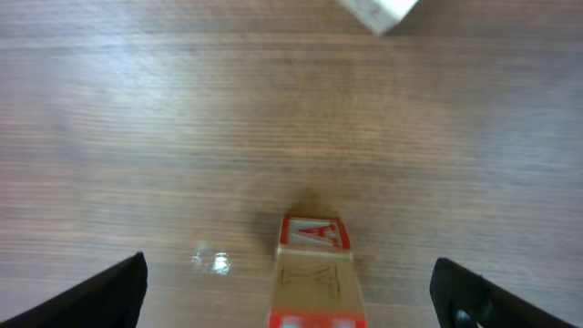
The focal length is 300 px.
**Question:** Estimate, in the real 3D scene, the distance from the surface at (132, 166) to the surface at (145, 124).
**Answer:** Approx. 0.9 inches.

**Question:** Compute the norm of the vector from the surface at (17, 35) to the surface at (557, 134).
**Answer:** Approx. 9.6 inches.

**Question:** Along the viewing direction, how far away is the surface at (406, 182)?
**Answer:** Approx. 5.5 inches.

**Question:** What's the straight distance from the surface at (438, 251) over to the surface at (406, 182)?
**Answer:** Approx. 1.6 inches.

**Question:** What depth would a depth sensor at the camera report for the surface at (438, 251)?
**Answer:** Approx. 5.8 inches.

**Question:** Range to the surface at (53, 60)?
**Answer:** Approx. 5.2 inches.

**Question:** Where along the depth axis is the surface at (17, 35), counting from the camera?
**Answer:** Approx. 5.2 inches.

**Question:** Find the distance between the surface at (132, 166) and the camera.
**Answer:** Approx. 5.7 inches.

